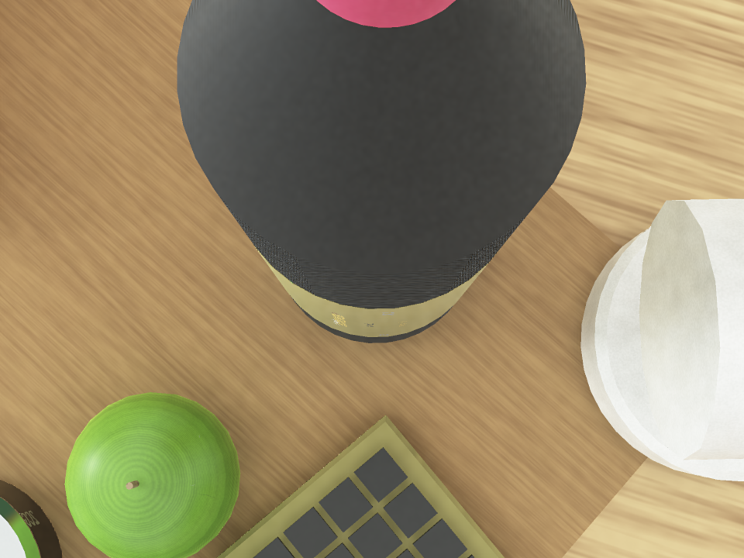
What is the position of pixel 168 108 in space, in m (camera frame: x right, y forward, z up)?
(-0.092, 0.454, 0.077)

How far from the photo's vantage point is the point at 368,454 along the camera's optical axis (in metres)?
0.42

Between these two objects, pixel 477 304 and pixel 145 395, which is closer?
pixel 145 395

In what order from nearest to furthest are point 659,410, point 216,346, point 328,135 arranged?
point 328,135, point 659,410, point 216,346

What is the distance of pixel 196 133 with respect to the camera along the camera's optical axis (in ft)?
0.69

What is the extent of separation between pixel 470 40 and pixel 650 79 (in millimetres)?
315

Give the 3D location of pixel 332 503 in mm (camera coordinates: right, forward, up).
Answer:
(-17, 415, -93)

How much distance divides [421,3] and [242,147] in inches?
2.45

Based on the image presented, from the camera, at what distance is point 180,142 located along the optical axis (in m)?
0.45

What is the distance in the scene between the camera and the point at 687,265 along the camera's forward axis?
32.1 centimetres

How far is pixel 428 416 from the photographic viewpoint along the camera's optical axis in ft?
1.43

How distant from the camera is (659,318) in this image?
352 millimetres

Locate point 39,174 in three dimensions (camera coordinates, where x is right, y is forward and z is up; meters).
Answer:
(-0.149, 0.450, 0.047)

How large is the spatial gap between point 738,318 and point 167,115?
27.0cm

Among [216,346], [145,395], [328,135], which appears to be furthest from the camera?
[216,346]

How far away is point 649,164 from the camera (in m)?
0.45

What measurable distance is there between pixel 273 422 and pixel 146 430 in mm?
72

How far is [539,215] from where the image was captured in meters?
0.45

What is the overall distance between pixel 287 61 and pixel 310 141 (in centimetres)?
1.6

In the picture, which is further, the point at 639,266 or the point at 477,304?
the point at 477,304

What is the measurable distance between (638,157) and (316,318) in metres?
0.17

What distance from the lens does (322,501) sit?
16.35 inches

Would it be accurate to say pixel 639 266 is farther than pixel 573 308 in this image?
No
